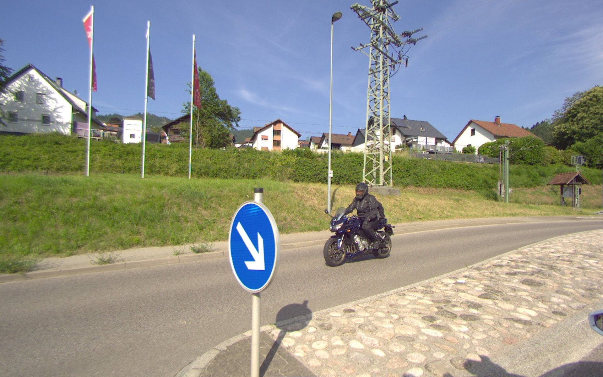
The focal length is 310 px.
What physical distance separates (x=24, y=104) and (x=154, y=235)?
4638 cm

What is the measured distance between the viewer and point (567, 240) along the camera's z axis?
865 centimetres

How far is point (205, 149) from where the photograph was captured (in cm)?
3674

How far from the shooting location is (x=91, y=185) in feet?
28.9

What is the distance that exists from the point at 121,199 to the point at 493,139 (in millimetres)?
62899

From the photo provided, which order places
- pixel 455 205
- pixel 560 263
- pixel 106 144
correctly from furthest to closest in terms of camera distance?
1. pixel 106 144
2. pixel 455 205
3. pixel 560 263

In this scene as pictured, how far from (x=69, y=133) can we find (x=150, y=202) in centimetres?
3309

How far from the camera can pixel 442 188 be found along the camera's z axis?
40213 mm

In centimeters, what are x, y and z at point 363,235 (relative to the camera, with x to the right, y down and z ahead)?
(138, 99, 710)

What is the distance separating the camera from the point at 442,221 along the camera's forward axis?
1542 cm

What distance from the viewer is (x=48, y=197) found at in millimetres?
7769

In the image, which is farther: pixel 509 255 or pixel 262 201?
pixel 262 201

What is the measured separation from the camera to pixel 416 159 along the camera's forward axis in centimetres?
4815

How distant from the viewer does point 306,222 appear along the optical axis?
36.6 ft

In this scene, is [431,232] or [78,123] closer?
[431,232]

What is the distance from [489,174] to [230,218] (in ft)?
151

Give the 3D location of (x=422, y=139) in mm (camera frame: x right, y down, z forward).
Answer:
(21160, -8881, 55311)

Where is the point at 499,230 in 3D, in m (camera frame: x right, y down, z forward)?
(8.15, 1.58, 12.86)

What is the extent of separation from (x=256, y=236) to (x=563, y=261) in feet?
21.0

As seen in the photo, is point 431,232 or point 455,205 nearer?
point 431,232

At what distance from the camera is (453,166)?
148 ft

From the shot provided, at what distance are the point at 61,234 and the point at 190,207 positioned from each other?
131 inches

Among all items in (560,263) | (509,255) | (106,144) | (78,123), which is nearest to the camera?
(560,263)
